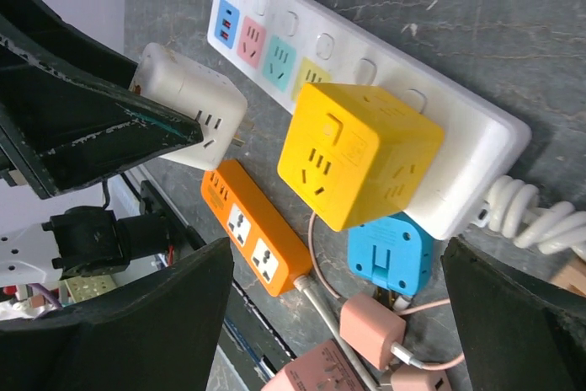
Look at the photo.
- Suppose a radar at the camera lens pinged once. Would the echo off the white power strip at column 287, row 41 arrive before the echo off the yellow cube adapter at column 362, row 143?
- no
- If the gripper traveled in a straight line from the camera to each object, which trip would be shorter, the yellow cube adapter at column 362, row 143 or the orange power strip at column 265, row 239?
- the yellow cube adapter
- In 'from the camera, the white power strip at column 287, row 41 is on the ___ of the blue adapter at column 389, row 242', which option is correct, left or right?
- left
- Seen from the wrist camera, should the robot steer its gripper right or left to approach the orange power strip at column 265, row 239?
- left
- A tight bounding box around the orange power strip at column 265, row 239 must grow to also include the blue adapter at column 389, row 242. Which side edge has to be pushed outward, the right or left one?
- right
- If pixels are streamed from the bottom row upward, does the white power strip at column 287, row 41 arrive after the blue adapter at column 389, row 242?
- yes
